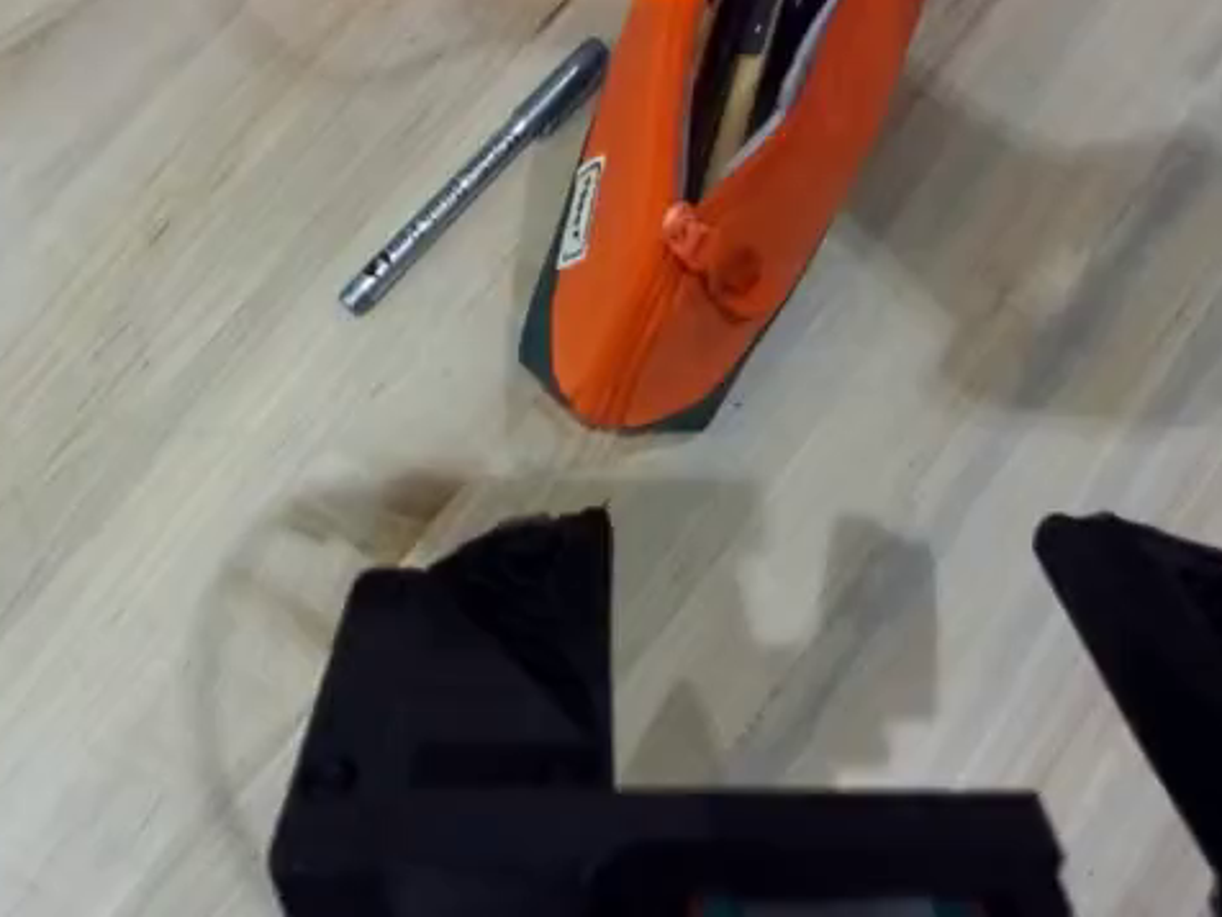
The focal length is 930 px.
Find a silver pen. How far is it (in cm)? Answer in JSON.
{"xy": [473, 181], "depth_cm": 35.6}
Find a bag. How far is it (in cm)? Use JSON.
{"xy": [684, 224], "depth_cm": 26.6}
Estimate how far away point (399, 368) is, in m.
0.35
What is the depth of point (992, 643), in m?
0.36
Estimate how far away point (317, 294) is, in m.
0.35
